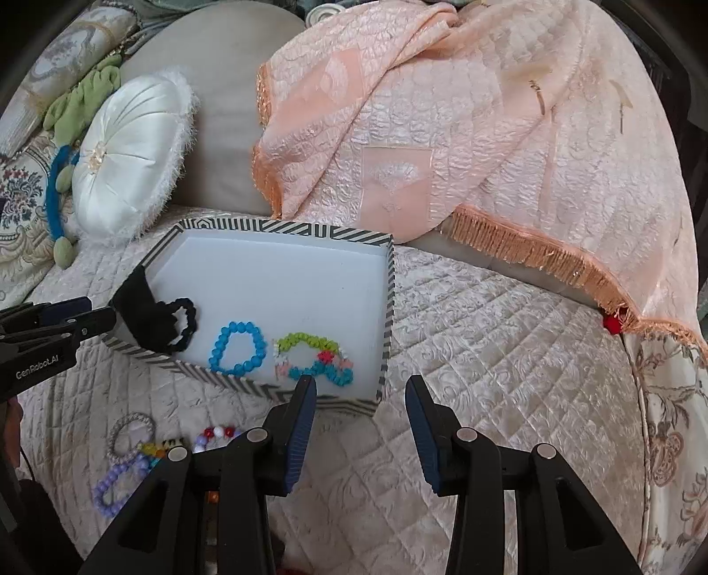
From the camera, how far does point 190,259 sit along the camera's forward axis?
332 mm

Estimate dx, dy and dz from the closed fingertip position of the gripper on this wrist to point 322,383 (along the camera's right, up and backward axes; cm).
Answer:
(-3.1, -2.5, -10.4)

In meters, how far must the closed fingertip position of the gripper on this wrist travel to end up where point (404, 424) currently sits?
0.113

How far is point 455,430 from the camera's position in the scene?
0.077m

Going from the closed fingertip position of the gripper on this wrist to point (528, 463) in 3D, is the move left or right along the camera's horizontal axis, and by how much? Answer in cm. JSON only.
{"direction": "right", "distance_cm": 5.1}

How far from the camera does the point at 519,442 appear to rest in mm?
203

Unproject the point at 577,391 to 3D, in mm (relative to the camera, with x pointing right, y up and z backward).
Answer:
(265, -93, -238)

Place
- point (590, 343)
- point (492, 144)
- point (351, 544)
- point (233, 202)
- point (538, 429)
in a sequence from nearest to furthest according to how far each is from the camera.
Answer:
point (351, 544) < point (538, 429) < point (492, 144) < point (590, 343) < point (233, 202)

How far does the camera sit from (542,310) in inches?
12.91

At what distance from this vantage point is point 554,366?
26.3cm

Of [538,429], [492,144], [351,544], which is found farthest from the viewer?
[492,144]

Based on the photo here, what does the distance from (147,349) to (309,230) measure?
0.810 feet

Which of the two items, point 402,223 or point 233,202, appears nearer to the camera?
point 402,223

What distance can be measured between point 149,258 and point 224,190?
238mm

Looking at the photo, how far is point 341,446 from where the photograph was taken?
20.2cm

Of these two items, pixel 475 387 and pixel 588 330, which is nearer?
pixel 475 387

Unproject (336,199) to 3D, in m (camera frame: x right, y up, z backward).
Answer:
(-0.029, 0.168, -0.376)

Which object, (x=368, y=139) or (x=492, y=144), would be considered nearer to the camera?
(x=492, y=144)

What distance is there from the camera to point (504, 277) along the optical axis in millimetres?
369

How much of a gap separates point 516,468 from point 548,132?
0.373m

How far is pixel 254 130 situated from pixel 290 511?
51.4 cm

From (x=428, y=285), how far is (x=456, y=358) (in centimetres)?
11.0

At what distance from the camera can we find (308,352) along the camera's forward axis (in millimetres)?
253

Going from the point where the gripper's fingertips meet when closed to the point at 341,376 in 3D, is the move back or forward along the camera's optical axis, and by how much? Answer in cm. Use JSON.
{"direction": "forward", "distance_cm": 10.5}

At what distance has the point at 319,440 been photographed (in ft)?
0.666

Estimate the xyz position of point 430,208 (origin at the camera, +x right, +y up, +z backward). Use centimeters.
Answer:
(9.5, 13.4, -32.1)

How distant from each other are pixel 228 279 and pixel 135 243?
266 millimetres
